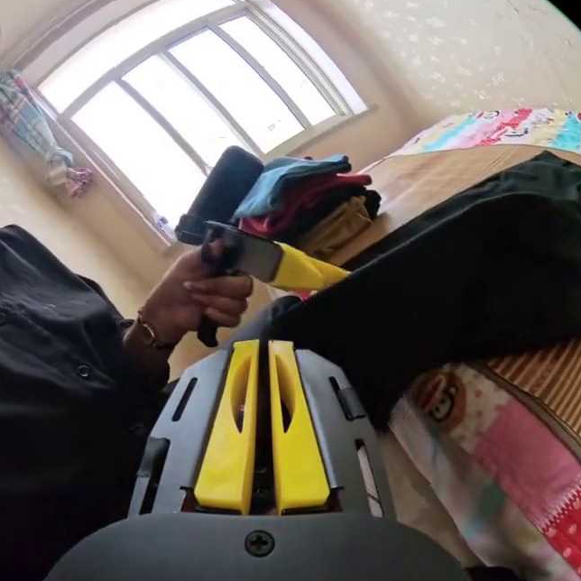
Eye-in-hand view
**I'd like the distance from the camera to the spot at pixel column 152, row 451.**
About 0.056 m.

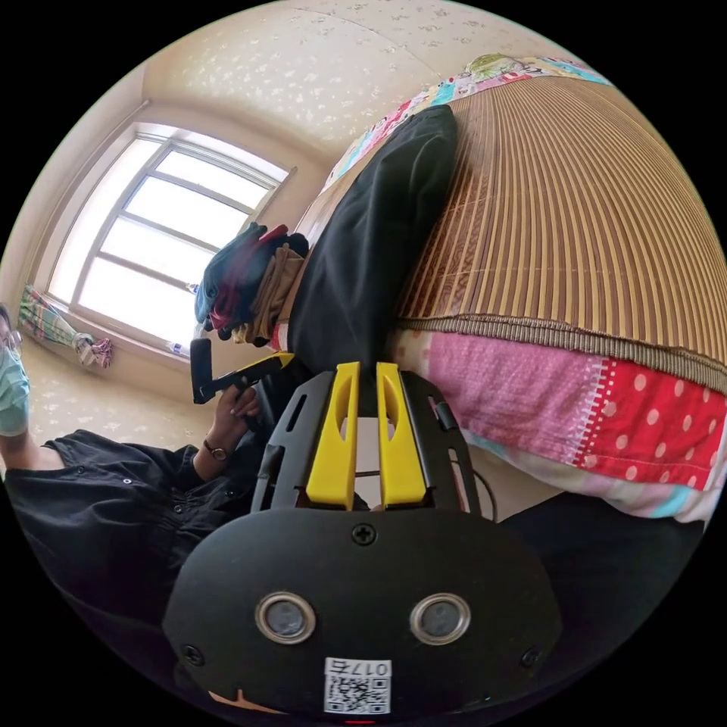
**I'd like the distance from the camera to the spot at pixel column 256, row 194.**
About 1.293 m.

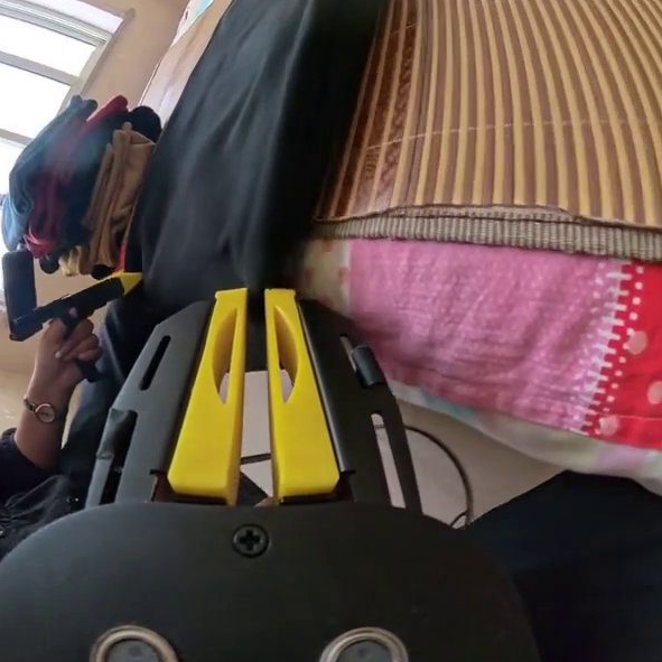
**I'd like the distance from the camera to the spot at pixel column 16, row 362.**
About 0.995 m.

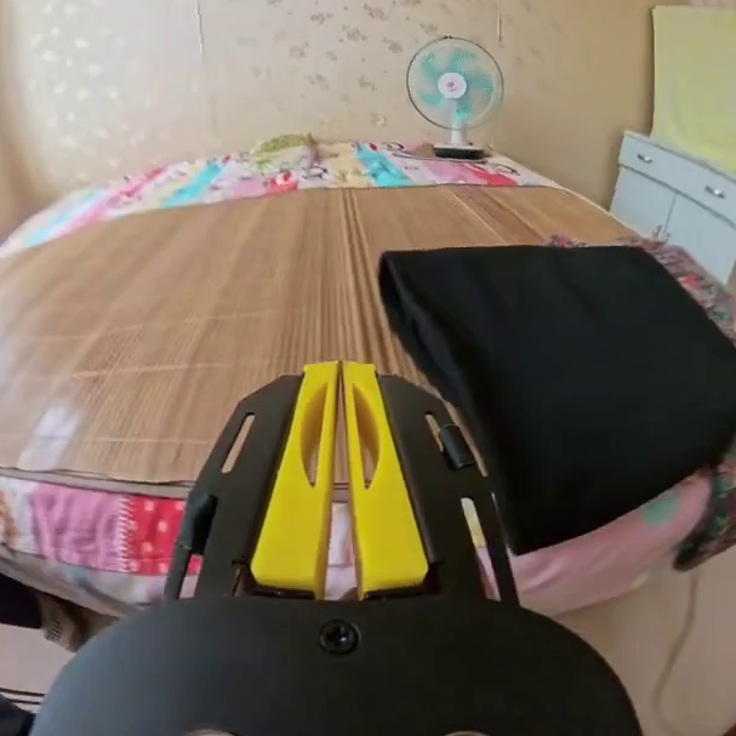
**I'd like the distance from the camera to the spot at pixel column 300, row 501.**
About 0.071 m.

